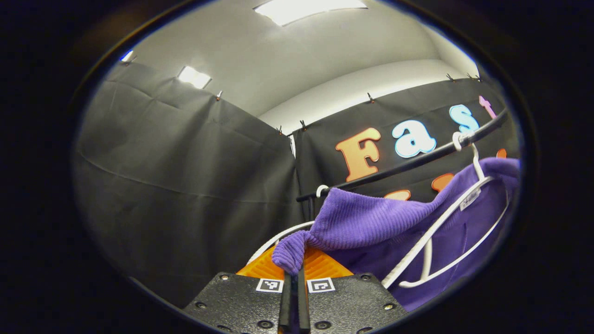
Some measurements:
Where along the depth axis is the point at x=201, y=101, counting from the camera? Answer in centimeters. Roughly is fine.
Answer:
It's roughly 58 centimeters from the lens.
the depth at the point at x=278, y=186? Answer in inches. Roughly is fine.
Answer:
Roughly 32 inches.
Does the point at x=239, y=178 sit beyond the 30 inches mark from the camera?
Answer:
no
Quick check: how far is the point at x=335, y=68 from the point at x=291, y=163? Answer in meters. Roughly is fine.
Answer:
roughly 1.67 meters
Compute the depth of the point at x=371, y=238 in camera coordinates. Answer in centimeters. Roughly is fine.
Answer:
It's 11 centimeters away.
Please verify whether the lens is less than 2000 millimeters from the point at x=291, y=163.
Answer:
yes
